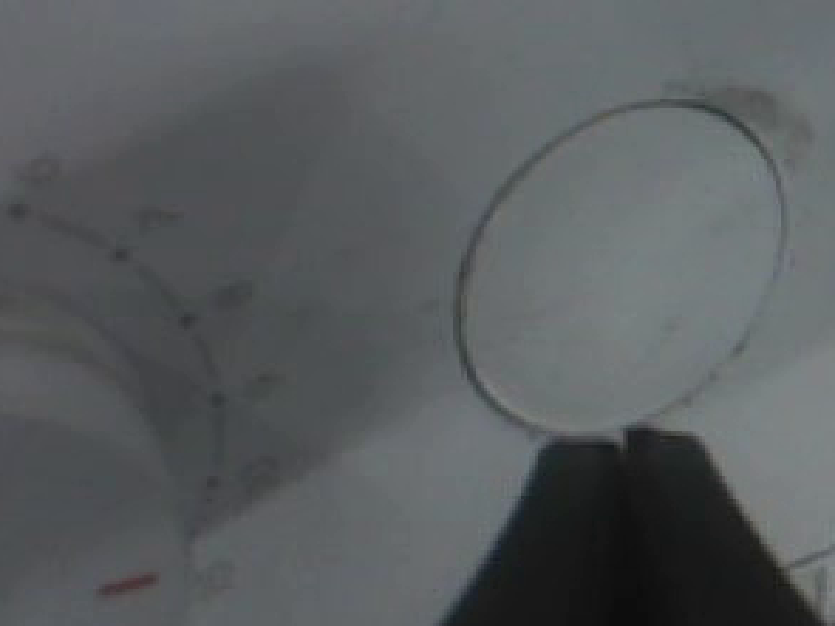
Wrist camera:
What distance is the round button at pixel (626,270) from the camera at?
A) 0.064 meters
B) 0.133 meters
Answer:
B)
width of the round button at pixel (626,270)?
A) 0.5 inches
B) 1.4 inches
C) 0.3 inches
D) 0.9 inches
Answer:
B)
